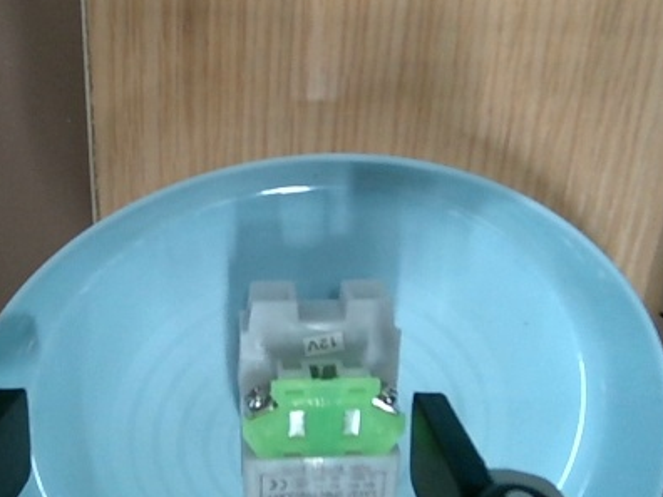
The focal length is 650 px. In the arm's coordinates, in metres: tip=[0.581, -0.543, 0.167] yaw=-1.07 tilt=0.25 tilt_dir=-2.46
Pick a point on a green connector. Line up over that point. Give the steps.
Green connector: pixel (322, 419)
Spot straight below the gripper: (221, 391)
Offset right in the picture: about 0.024 m
Offset up in the picture: about 0.014 m (as if seen from straight overhead; perspective puts the point's pixel below the landing spot)
Picture right, in the arm's axes = (cos(yaw), sin(yaw)) = (cos(-1.07), sin(-1.07)) = (0.480, -0.877)
Picture up, in the arm's axes = (-sin(yaw), cos(yaw)) = (0.877, 0.480)
Move = offset right * picture right + offset up * picture up = 0.024 * (0.480, -0.877) + 0.014 * (0.877, 0.480) = (0.024, -0.014) m
Goal = tip + move = (0.581, -0.543) + (0.024, -0.014) = (0.605, -0.557) m
Length of the move = sqrt(0.024^2 + (-0.014)^2) = 0.028 m
Lined up already (within 0.02 m)? 0.028 >= 0.02, so no
